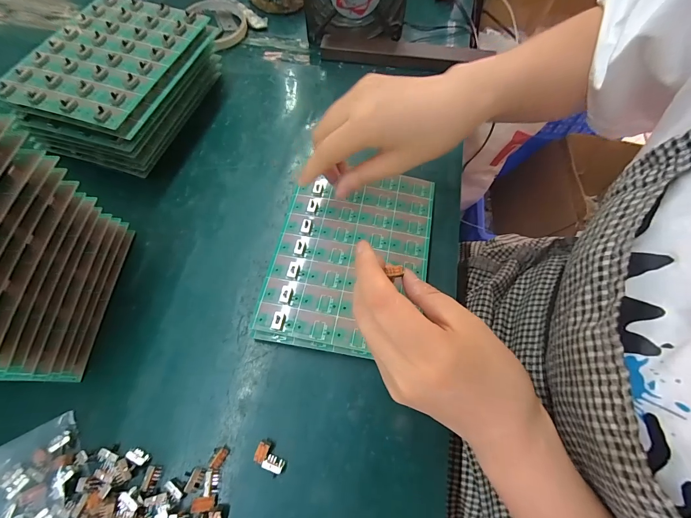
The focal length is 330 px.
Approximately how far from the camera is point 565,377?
0.20 meters

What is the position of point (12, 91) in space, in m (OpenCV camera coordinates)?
(-0.276, -0.138, 0.273)

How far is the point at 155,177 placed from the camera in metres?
0.32

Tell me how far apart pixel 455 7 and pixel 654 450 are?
1.707 ft

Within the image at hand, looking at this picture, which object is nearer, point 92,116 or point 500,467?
point 500,467

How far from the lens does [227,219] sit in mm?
301

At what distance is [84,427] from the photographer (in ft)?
0.73

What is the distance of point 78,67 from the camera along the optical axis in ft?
0.96

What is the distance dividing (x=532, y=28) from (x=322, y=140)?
816 mm

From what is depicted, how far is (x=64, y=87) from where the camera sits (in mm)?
283

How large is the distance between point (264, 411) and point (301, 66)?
37.8 centimetres

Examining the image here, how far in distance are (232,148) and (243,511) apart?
0.31m

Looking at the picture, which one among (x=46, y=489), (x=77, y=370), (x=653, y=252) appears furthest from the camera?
(x=77, y=370)

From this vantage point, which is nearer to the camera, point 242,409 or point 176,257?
point 242,409

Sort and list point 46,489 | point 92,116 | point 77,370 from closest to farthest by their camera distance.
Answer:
point 46,489
point 77,370
point 92,116

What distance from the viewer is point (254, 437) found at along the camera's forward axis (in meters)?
0.22

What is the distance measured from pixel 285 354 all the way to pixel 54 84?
301mm

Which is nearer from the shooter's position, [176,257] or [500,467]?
[500,467]

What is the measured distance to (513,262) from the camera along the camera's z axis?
38.2 cm

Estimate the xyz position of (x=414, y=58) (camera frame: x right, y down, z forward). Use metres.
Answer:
(0.082, -0.236, 0.387)

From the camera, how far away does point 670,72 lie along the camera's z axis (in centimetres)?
21.7

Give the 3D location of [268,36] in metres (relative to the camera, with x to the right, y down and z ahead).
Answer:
(-0.098, -0.286, 0.424)

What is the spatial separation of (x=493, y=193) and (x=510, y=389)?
1.10 meters
